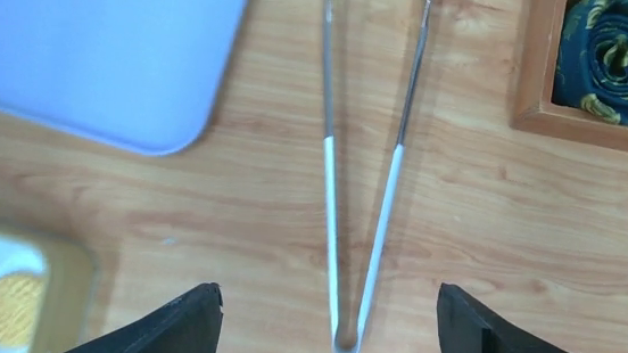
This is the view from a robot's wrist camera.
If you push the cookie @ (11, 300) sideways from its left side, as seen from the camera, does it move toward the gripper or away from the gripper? toward the gripper
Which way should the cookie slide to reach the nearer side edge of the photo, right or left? left
